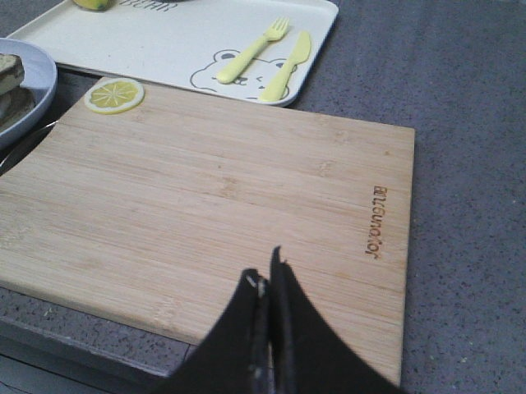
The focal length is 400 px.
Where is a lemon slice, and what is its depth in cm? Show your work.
Position in the image: (113, 96)
Edge pixels: (85, 96), (144, 96)
Span in the image = 144 - 85 = 59 px
Physical span: about 5.9 cm
Depth = focal length * physical span / span in the image = 400 * 5.9 / 59 = 40.0 cm
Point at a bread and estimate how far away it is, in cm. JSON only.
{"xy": [11, 69], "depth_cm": 38.0}
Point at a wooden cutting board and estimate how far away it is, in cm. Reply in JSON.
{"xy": [136, 215], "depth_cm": 31.1}
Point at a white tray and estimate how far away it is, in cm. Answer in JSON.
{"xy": [174, 44], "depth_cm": 51.8}
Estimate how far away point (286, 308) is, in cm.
8.8
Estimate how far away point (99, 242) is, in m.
0.294
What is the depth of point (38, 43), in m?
0.522
